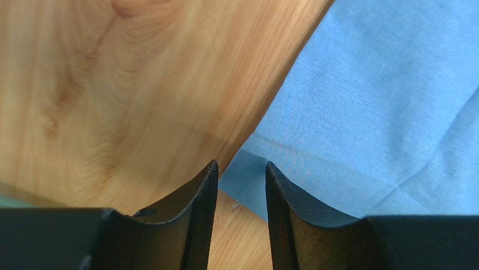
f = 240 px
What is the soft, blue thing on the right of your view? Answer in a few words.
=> A piece of cloth
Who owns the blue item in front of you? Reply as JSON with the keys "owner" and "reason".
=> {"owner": null, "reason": "The photo doesn't show who it belongs to."}
For alignment with the cloth @ 348,112, what lateral step should the arm take, in meters? Roughly is fine. Tell me briefly.
=> I'd say 0.06 metres right.
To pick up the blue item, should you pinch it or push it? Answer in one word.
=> Pinch
